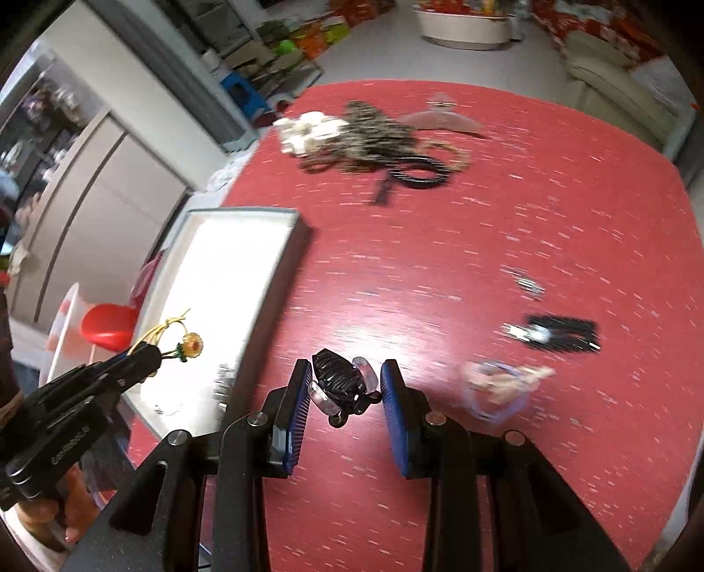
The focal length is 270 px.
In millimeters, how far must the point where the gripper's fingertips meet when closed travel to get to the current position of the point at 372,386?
15

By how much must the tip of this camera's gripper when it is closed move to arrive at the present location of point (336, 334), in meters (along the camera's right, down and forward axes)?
(-0.008, -0.007, 0.111)

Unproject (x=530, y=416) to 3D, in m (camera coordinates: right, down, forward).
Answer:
(0.149, 0.093, 0.165)

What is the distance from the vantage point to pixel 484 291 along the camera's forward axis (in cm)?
21.0

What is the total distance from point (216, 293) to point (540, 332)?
0.334 meters

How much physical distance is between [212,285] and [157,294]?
104 mm

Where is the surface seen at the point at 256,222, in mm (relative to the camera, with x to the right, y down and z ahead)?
(-107, -94, 307)

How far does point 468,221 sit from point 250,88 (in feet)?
6.127

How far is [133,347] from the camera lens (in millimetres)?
155

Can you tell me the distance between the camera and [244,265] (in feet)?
0.980

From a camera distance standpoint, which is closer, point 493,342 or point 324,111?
point 493,342

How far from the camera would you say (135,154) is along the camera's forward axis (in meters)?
0.960

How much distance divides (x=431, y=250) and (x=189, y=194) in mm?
1709

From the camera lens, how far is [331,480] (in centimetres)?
19.8

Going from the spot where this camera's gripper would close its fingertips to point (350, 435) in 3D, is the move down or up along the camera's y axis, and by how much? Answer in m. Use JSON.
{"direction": "down", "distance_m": 0.076}

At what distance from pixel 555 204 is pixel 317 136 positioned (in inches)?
11.87

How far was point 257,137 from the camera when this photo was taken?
4.535ft

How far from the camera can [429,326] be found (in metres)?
0.217

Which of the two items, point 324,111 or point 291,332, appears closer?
point 291,332

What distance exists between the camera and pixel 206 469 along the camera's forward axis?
0.061 metres

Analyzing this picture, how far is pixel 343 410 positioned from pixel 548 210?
0.270 m

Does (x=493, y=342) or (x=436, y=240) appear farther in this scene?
(x=436, y=240)

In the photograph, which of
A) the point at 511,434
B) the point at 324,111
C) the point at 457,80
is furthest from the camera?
the point at 457,80

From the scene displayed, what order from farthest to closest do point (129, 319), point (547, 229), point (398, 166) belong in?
point (129, 319) → point (398, 166) → point (547, 229)

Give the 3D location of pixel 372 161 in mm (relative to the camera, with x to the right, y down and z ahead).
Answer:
(32, -158, 277)

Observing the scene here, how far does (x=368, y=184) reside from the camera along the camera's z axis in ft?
0.935

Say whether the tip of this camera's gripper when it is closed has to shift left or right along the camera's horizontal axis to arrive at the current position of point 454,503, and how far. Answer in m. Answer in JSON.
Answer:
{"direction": "right", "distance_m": 0.023}
